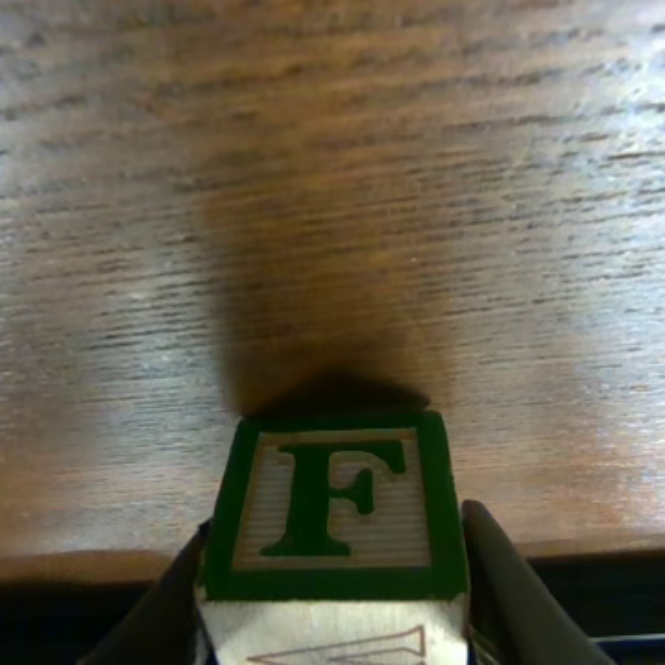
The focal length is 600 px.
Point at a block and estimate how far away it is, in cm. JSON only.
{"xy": [333, 584], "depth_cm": 6.6}
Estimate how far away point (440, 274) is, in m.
0.06
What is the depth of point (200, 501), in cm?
11.9
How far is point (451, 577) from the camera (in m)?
0.07
